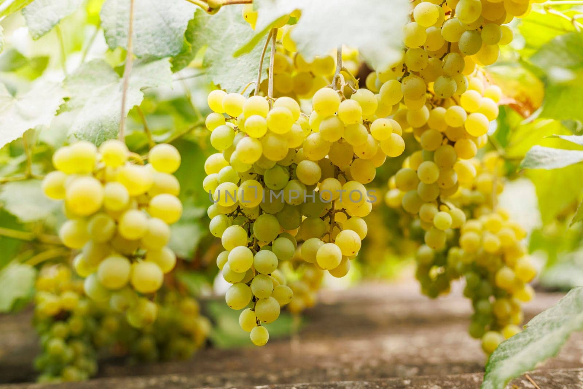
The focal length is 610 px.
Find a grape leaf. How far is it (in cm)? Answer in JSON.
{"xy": [108, 96], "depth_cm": 42.3}
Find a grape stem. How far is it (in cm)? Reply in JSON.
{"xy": [272, 66], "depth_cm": 33.0}
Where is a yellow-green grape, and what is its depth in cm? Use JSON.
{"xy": [84, 196], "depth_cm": 26.8}
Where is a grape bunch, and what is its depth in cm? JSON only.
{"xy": [290, 188], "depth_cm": 32.7}
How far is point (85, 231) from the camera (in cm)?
28.3
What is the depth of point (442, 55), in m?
0.369
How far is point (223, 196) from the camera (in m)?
0.331
